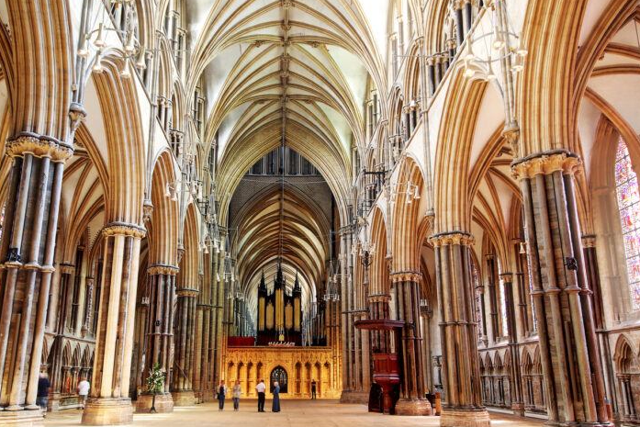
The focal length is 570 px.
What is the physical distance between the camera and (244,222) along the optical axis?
4396 centimetres

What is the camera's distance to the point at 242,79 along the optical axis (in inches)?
1180

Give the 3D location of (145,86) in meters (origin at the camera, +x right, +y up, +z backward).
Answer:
(-5.42, 3.93, -17.47)

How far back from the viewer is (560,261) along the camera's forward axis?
10.3m

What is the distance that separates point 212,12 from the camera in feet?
77.7

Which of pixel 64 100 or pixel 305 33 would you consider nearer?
pixel 64 100

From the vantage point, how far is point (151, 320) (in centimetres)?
2090

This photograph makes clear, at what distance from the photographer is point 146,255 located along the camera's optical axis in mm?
39632

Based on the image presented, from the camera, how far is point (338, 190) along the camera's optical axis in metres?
36.3

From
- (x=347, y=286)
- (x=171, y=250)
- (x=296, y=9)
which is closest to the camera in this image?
(x=171, y=250)

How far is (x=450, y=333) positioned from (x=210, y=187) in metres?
20.4

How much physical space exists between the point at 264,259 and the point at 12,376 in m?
53.4

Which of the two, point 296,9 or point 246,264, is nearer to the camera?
point 296,9

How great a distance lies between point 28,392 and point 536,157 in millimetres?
9880

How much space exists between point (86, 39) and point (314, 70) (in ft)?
65.2

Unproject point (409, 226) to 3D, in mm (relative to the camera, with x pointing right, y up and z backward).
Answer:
(3458, -503, -22468)

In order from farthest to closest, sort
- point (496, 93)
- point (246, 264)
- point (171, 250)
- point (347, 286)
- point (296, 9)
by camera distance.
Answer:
point (246, 264), point (347, 286), point (296, 9), point (171, 250), point (496, 93)

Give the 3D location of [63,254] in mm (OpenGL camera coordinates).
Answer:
(-12533, -2019, -27210)

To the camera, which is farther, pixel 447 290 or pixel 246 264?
pixel 246 264

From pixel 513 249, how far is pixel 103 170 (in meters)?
18.3

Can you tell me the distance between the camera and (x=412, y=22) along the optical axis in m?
20.9

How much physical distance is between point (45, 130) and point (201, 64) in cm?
1515

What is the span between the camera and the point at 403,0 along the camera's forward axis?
22.7 metres
